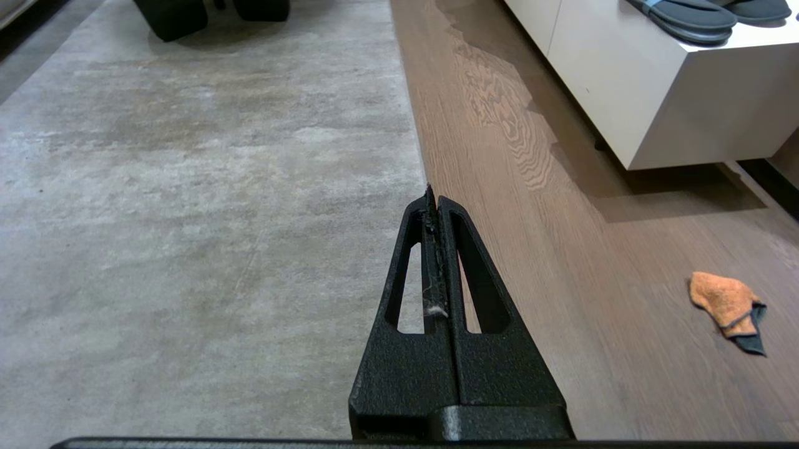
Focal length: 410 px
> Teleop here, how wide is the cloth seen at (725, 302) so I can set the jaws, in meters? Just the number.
0.101
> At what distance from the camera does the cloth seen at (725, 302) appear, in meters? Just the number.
0.819
